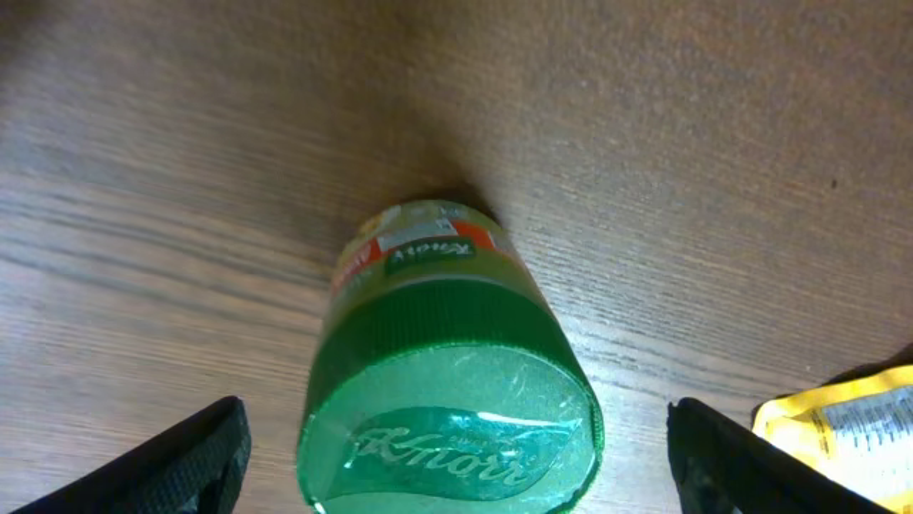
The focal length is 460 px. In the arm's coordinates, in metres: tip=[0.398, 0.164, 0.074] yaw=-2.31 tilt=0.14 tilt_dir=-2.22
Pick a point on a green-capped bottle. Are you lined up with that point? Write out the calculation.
Green-capped bottle: at (451, 426)
Spot straight below the gripper: (451, 425)
Gap right in the picture ≈ -0.001 m
Gap up in the picture ≈ 0.002 m
Picture right, in the arm's axes = (cos(yaw), sin(yaw)) = (cos(-2.31), sin(-2.31)) = (-0.674, -0.739)
Picture up, in the arm's axes = (-sin(yaw), cos(yaw)) = (0.739, -0.674)
Move = gap right × picture right + gap up × picture up = -0.001 × (-0.674, -0.739) + 0.002 × (0.739, -0.674) = (0.002, -0.001) m
Target = tip + move = (0.398, 0.164) + (0.002, -0.001) = (0.400, 0.163) m
Length of the move = √(0.002² + (-0.001)²) = 0.002 m
Lined up (within 0.02 m)? 0.002 < 0.02, so yes
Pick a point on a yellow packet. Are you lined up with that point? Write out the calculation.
Yellow packet: at (842, 426)
Spot straight below the gripper: (451, 425)
Gap right in the picture ≈ 0.202 m
Gap up in the picture ≈ -0.096 m
Picture right, in the arm's axes = (cos(yaw), sin(yaw)) = (cos(-2.31), sin(-2.31)) = (-0.674, -0.739)
Picture up, in the arm's axes = (-sin(yaw), cos(yaw)) = (0.739, -0.674)
Move = gap right × picture right + gap up × picture up = 0.202 × (-0.674, -0.739) + (-0.096) × (0.739, -0.674) = (-0.207, -0.085) m
Target = tip + move = (0.398, 0.164) + (-0.207, -0.085) = (0.191, 0.079) m
Length of the move = √((-0.207)² + (-0.085)²) = 0.224 m
Lined up (within 0.02 m)? 0.224 ≥ 0.02, so no
